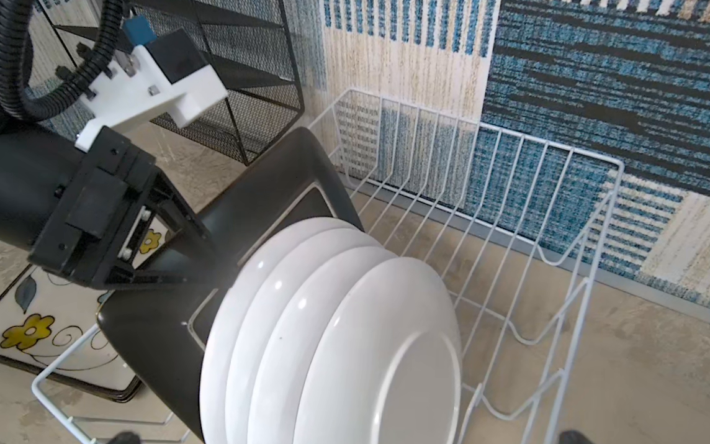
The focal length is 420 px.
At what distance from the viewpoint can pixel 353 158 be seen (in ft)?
2.039

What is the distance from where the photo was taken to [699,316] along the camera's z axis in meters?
0.450

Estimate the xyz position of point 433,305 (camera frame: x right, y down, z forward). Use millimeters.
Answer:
(54, 54, 289)

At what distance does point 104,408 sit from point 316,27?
0.463 m

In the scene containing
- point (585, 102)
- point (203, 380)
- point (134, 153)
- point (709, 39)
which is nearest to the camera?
point (134, 153)

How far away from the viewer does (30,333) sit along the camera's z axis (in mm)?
440

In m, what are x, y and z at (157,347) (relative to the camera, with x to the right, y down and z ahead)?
(-0.114, 0.068, 0.240)

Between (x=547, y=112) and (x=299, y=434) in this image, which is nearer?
(x=299, y=434)

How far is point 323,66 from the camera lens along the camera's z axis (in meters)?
0.559

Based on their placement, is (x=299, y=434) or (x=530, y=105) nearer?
(x=299, y=434)

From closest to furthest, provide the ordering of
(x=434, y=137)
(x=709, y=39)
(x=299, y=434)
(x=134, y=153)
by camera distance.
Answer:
1. (x=134, y=153)
2. (x=299, y=434)
3. (x=709, y=39)
4. (x=434, y=137)

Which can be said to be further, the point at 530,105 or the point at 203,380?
the point at 530,105

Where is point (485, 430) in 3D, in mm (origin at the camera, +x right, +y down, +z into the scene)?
(115, 174, 374)

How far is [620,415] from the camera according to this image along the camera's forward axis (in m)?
0.377

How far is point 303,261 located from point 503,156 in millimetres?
324

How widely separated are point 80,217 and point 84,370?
30.6 cm

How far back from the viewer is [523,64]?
0.425m

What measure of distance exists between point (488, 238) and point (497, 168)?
0.080 meters

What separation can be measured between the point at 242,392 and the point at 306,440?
0.150ft

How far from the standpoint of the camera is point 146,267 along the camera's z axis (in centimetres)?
24.0

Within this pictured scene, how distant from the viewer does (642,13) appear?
0.349 m

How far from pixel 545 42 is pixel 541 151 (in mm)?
112

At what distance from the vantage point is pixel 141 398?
1.344 ft
